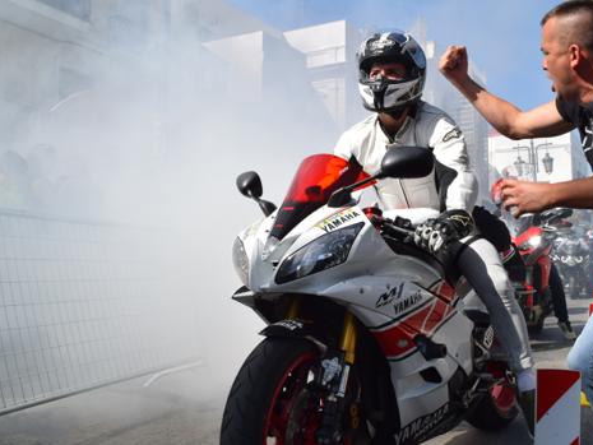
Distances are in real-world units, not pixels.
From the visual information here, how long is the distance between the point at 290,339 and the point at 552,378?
1.02 metres

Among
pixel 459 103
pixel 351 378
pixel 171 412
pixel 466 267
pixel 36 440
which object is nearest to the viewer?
pixel 351 378

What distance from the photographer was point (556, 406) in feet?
7.64

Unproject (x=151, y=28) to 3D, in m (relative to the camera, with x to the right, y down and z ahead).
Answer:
(-3.46, -4.62, 15.16)

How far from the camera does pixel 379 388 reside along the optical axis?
2.34 meters

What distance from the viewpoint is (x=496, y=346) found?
3.10m

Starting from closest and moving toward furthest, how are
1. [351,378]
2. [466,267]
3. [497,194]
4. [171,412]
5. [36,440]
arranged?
[497,194] → [351,378] → [466,267] → [36,440] → [171,412]

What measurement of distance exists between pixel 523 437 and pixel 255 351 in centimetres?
202

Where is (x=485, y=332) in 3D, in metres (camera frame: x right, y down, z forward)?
(0.91, 0.53, 2.98)

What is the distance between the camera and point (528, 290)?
6189 millimetres

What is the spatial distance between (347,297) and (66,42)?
58.4ft

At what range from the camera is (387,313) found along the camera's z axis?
2.28m

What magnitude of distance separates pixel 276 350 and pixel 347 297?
305 mm

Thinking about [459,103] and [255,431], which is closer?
[255,431]

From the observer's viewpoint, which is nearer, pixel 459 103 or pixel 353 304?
pixel 353 304

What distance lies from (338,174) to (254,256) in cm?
53

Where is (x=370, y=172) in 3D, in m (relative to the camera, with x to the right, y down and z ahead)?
(0.39, -0.26, 3.31)

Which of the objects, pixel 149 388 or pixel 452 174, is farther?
pixel 149 388

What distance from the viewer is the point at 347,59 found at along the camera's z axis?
38.7 meters

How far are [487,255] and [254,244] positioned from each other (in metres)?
1.26

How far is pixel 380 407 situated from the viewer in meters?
2.31

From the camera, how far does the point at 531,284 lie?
652cm

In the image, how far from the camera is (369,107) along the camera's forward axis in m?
3.23
